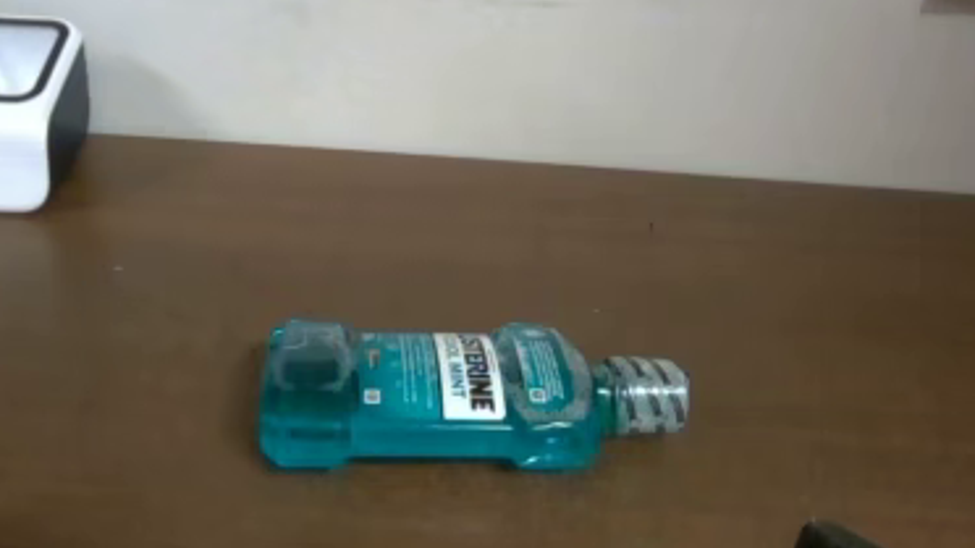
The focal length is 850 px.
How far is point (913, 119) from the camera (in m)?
0.59
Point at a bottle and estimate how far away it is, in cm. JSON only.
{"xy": [383, 394], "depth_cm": 33.2}
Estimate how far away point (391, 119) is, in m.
0.62
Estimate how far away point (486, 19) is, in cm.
57.9
